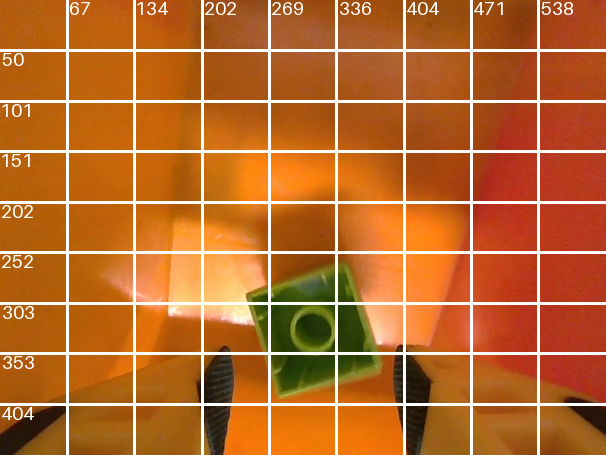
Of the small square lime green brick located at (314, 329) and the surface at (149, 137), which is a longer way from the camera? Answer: The more distant is the small square lime green brick located at (314, 329).
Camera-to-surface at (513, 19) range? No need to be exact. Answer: I'd estimate 10 centimetres.
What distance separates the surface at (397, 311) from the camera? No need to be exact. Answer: Roughly 13 centimetres from the viewpoint.
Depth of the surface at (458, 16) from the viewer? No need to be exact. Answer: The depth is 10 centimetres.
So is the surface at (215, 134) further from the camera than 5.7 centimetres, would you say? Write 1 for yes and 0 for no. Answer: 1
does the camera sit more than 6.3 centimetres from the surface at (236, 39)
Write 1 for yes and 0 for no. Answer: 1
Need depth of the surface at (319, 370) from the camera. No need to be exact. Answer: 11 centimetres or so.
